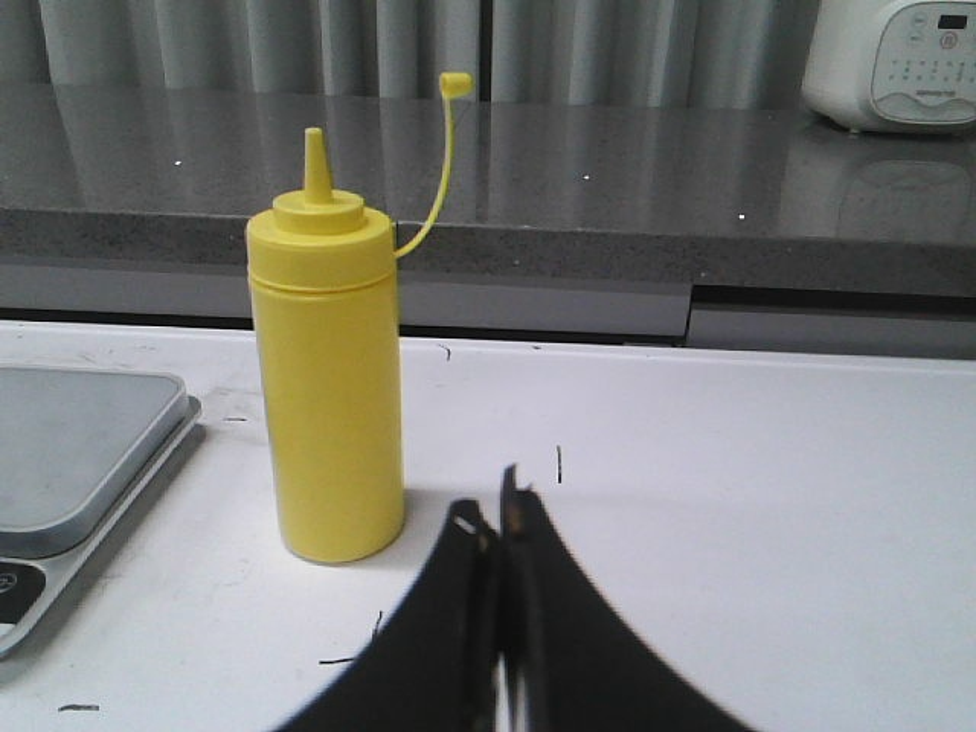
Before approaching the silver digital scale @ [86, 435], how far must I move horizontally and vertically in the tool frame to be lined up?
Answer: To line the gripper up with the silver digital scale @ [86, 435] in its own frame, it should move 21.5 centimeters to the left and 11.2 centimeters down.
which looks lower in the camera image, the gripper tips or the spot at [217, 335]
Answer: In the camera image, the gripper tips appear lower than the spot at [217, 335].
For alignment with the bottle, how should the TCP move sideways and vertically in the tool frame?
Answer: Go 6.9 centimeters to the left and 0.3 centimeters up.
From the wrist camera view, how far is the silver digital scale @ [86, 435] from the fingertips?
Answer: Around 35.5 centimeters, I'd say.
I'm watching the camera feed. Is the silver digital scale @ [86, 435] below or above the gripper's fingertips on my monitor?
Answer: The silver digital scale @ [86, 435] appears above the gripper's fingertips in the image.
